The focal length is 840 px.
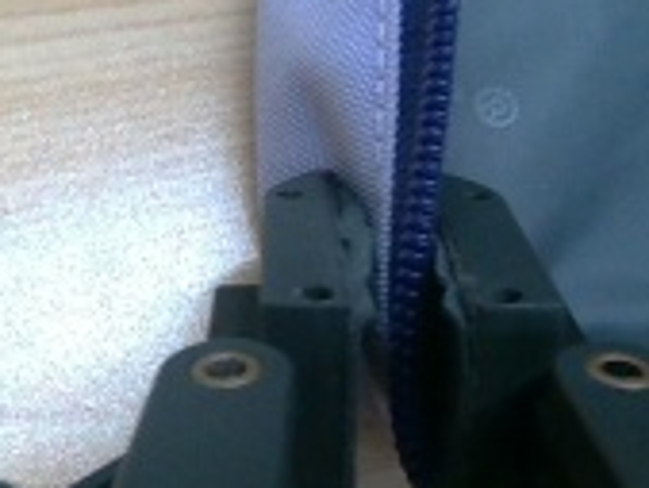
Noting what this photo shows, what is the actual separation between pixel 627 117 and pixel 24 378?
0.090 m

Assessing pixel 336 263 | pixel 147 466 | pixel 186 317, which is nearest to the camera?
pixel 147 466

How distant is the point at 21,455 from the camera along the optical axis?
0.322ft

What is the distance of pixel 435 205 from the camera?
8.9cm

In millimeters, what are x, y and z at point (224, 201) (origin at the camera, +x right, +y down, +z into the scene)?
(-14, -6, 115)

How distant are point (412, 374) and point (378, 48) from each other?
0.034m

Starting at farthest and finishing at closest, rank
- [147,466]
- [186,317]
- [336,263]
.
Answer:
[186,317] > [336,263] > [147,466]

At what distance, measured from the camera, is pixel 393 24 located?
8.7 centimetres

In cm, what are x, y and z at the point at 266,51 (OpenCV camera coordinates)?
(-0.7, -2.5, 10.7)

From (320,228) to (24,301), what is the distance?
0.042m

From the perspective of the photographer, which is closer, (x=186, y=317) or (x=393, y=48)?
(x=393, y=48)

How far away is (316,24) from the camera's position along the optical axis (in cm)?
9.5

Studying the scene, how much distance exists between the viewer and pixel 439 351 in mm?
83

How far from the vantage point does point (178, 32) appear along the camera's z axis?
121 millimetres

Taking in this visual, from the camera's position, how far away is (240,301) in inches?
3.63

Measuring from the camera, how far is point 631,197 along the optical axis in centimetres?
11.6

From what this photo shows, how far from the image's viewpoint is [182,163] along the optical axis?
11.5 cm

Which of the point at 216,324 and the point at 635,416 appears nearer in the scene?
the point at 635,416

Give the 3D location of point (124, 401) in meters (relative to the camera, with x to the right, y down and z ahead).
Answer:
(-0.025, 0.020, 0.103)

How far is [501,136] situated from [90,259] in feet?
0.185

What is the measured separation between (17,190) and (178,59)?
30mm

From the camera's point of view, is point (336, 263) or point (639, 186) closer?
point (336, 263)

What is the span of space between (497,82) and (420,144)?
0.033 meters
